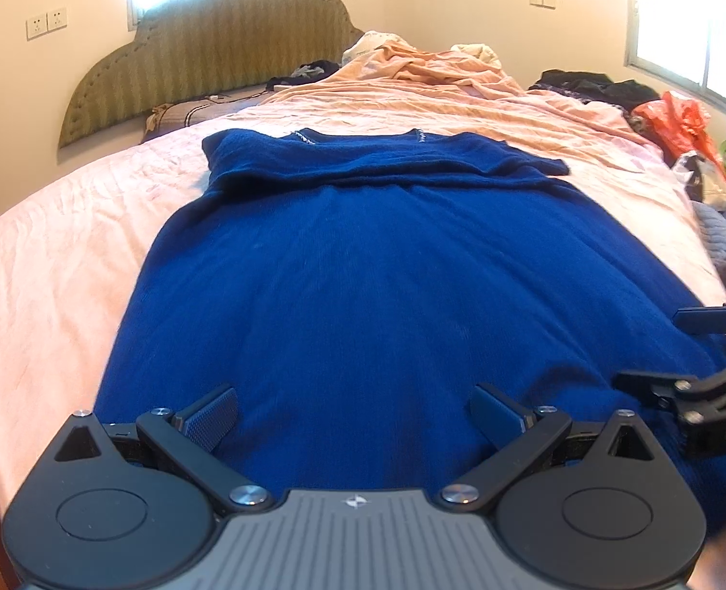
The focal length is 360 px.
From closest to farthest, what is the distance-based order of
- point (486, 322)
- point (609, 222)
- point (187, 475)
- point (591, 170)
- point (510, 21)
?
1. point (187, 475)
2. point (486, 322)
3. point (609, 222)
4. point (591, 170)
5. point (510, 21)

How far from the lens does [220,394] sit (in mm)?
118

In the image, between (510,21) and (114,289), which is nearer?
(114,289)

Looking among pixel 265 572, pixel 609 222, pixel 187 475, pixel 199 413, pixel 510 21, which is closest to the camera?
pixel 265 572

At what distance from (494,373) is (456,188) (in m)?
0.228

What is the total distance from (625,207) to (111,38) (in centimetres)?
168.3

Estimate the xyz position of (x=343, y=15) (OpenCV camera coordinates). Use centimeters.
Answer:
(-10.4, -175.6, 175.9)

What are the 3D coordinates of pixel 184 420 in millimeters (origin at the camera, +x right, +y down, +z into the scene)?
(-52, 37, 92)

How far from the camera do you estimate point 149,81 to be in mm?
1099

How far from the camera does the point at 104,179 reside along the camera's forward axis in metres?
0.399

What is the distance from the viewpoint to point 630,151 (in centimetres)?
57.3

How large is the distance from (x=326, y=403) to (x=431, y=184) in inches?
9.92

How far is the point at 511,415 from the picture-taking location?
0.101 metres

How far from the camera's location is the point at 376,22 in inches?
81.52

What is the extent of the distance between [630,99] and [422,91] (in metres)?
0.768

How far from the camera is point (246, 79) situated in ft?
4.885

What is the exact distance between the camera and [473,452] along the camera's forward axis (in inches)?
4.71

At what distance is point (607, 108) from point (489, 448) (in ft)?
3.277

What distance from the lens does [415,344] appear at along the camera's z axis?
0.538ft

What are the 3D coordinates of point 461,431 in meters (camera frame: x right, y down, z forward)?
(0.038, 0.052, 0.127)

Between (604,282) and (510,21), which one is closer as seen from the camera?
(604,282)

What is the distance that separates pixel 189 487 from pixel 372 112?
0.707 metres

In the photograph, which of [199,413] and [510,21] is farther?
[510,21]
